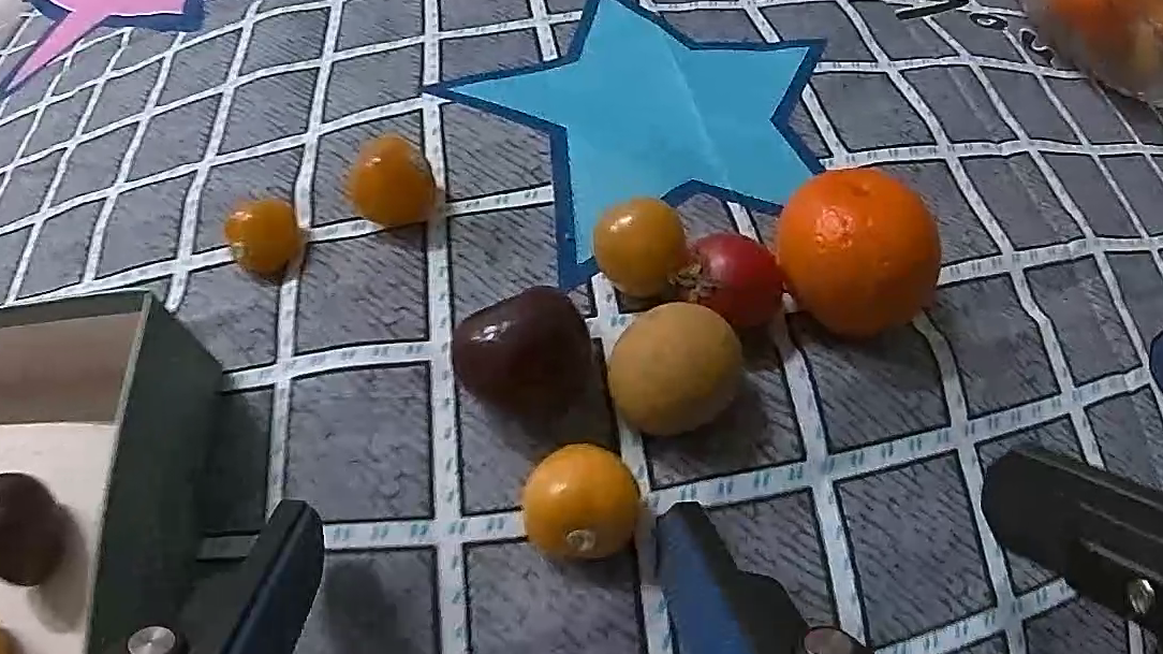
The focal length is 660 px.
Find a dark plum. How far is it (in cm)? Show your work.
Position in the image: (524, 346)
Edge pixels: (464, 386), (586, 332)
Span in pixels = √((586 - 464)² + (386 - 332)²) = 133 px
True span ≈ 2.7 cm
Distance from the camera = focal length × true span / span in pixels = 660 × 2.7 / 133 = 13.4 cm
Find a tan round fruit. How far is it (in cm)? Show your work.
Position in the image: (676, 367)
Edge pixels: (612, 399), (737, 337)
Span in pixels = √((737 - 612)² + (399 - 337)²) = 140 px
True span ≈ 2.8 cm
Distance from the camera = focal length × true span / span in pixels = 660 × 2.8 / 140 = 13.2 cm
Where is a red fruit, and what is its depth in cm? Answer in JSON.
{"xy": [738, 279], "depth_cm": 13.1}
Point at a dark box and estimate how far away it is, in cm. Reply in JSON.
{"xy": [164, 403], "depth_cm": 12.9}
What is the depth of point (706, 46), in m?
0.197
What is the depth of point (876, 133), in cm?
16.8
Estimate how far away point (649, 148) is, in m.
0.175
